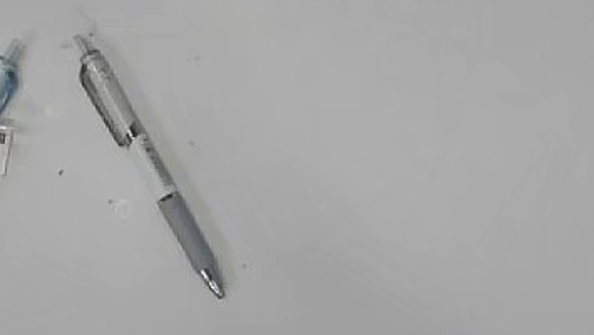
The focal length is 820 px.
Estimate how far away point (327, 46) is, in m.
0.407
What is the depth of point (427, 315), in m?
0.389
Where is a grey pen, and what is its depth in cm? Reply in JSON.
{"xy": [101, 82], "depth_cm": 40.8}
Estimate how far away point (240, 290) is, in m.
0.399
